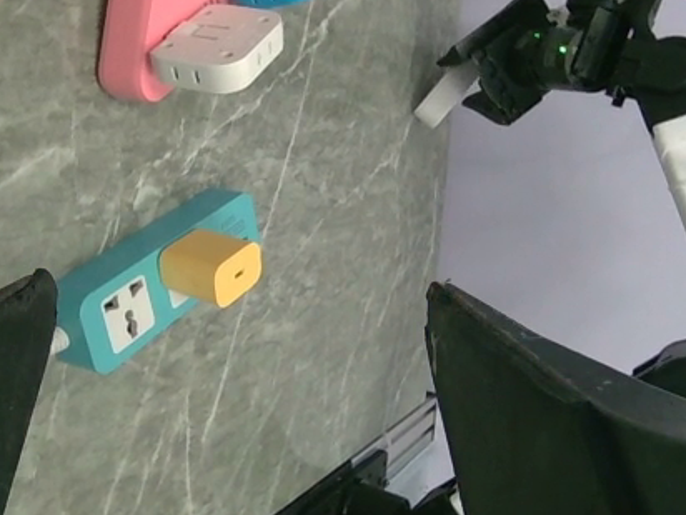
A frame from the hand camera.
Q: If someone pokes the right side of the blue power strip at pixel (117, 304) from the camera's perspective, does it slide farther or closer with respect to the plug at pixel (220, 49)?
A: Farther
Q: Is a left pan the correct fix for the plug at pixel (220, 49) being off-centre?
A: Yes
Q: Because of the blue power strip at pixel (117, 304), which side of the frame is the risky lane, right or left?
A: Left
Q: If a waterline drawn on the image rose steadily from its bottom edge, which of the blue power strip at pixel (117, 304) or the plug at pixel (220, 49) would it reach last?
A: The plug
